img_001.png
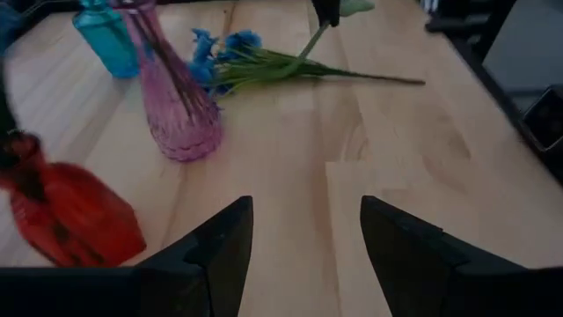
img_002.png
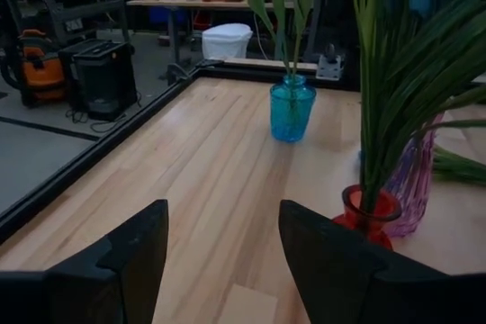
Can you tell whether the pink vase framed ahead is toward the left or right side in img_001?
left
